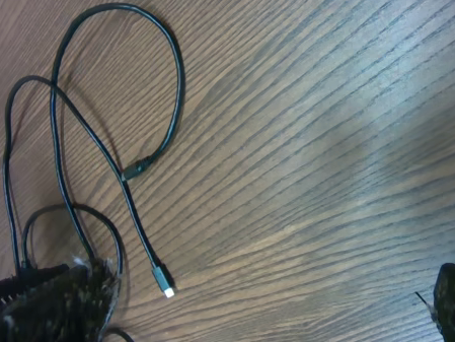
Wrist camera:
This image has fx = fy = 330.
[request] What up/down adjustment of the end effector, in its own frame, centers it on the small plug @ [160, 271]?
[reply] Down 149 millimeters
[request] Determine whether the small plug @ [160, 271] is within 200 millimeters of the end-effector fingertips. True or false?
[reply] False
